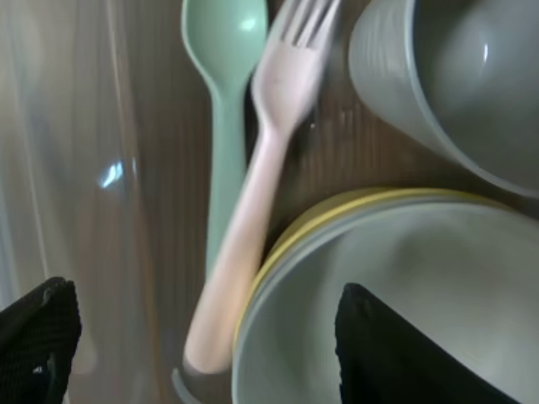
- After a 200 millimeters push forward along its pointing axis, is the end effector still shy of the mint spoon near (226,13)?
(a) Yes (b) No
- (b)
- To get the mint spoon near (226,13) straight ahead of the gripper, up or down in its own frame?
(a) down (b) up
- (b)
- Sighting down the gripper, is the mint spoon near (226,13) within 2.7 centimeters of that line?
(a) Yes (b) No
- (b)
